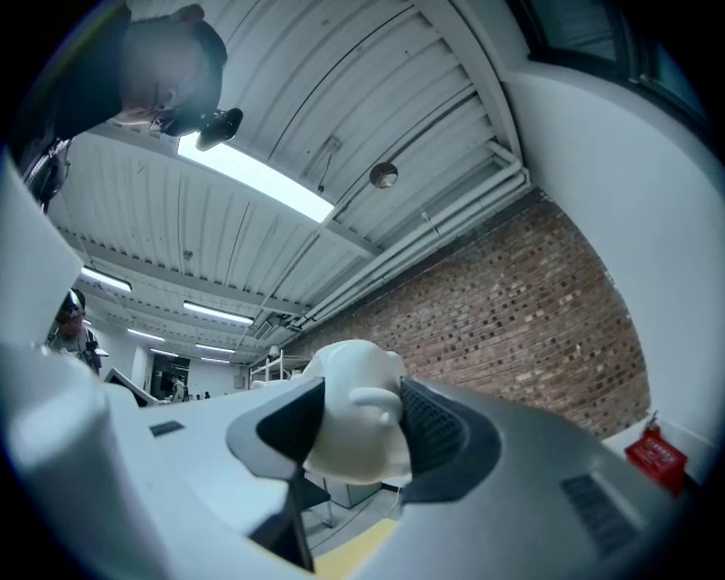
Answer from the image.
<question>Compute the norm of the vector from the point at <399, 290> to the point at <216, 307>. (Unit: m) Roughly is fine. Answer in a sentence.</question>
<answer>That's roughly 3.3 meters.</answer>
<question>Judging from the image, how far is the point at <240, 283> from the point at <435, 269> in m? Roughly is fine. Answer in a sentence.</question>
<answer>They're about 2.7 meters apart.</answer>
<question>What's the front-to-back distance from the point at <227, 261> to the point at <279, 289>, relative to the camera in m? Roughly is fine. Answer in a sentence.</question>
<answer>That's about 0.7 meters.</answer>
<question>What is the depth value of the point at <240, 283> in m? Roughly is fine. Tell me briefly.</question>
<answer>Around 2.3 meters.</answer>
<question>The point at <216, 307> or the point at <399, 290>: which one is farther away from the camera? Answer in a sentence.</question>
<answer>I'd go with the point at <216, 307>.</answer>
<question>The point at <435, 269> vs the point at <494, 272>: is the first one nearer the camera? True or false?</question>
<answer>false</answer>
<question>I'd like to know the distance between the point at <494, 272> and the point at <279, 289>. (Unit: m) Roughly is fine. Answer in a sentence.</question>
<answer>I get 2.8 meters.</answer>
